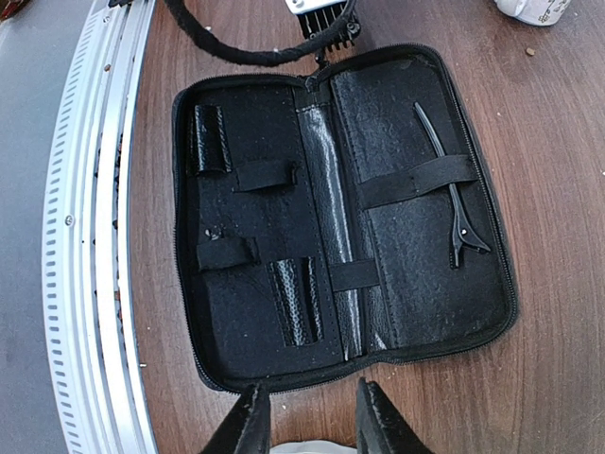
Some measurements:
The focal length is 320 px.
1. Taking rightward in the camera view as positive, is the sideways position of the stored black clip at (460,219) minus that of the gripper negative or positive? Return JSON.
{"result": "positive"}
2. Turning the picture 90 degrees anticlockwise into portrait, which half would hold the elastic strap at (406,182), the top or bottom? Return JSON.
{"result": "top"}
